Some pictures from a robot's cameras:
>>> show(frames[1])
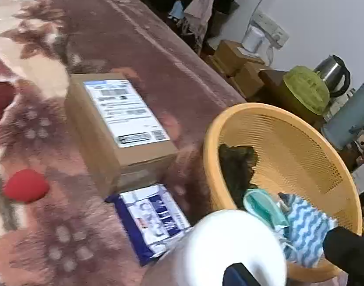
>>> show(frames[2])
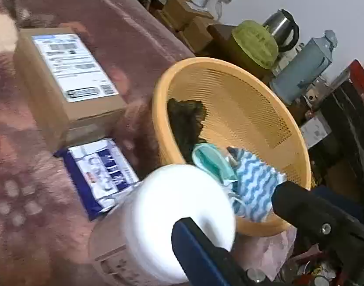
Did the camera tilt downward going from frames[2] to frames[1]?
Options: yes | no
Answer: no
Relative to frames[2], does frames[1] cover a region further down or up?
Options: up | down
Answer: up
